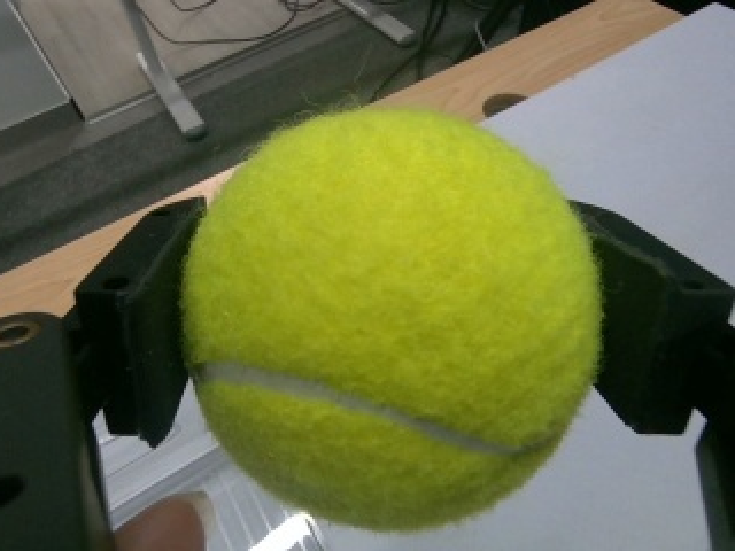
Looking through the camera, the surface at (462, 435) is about 0.068 m away.
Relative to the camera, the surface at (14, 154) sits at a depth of 1.442 m.
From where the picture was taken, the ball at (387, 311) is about 0.064 m away.
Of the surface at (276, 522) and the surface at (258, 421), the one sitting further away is the surface at (276, 522).
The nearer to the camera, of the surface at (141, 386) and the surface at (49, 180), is the surface at (141, 386).
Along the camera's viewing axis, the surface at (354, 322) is 0.065 m out.
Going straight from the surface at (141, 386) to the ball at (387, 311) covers 0.043 m.
